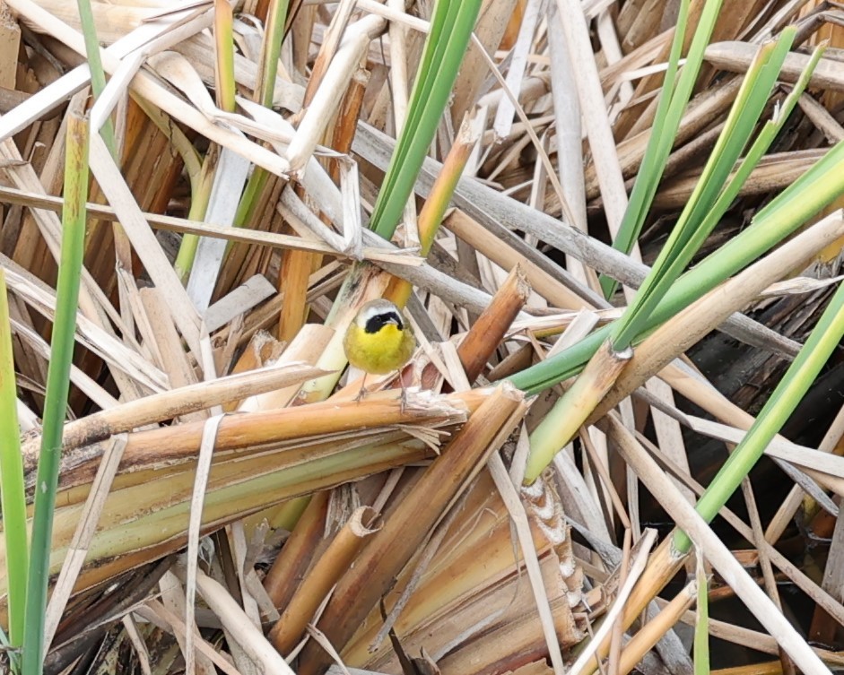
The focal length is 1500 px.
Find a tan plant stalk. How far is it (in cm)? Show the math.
Position in the image: (322, 578)
Opposite edges: (275, 646), (370, 508)
Size in the image = sqrt((370 - 275)^2 + (646 - 508)^2) = 168 px
Real size: about 12.5 cm
Depth = focal length * real size / size in the image = 1500 * 12.5 / 168 = 111.6 cm
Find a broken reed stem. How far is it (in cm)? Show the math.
Position in the image: (178, 404)
Opposite edges: (24, 447), (320, 369)
Size in the image = sqrt((320 - 24)^2 + (447 - 369)^2) = 306 px
Real size: about 20.8 cm
Depth = focal length * real size / size in the image = 1500 * 20.8 / 306 = 102.0 cm
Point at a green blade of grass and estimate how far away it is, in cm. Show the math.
Position in the image: (730, 252)
Opposite edges: (528, 392), (843, 144)
Size in the image = sqrt((843 - 528)^2 + (392 - 144)^2) = 401 px
Real size: about 27.7 cm
Depth = focal length * real size / size in the image = 1500 * 27.7 / 401 = 103.6 cm
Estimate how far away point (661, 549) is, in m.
1.125
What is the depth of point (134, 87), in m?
1.256
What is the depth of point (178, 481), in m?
1.044
